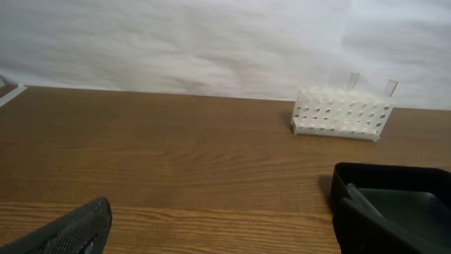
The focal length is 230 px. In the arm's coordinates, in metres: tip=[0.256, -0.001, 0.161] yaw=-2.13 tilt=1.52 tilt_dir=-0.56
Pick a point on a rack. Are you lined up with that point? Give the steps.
Rack: at (343, 114)
Where the gripper would land if lowered vertically: below the picture
Gap right in the picture ~ 0.245 m
Gap up in the picture ~ 0.351 m
Picture right, in the arm's axes = (cos(yaw), sin(yaw)) = (cos(-2.13), sin(-2.13)) = (-0.531, -0.848)
Picture up, in the arm's axes = (-sin(yaw), cos(yaw)) = (0.848, -0.531)
Move = gap right * picture right + gap up * picture up = 0.245 * (-0.531, -0.848) + 0.351 * (0.848, -0.531) = (0.168, -0.394) m
New position = tip + move = (0.256, -0.001) + (0.168, -0.394) = (0.424, -0.395) m
Length of the move = sqrt(0.168**2 + (-0.394)**2) = 0.428 m
Lined up (within 0.02 m)? 0.428 >= 0.02, so no
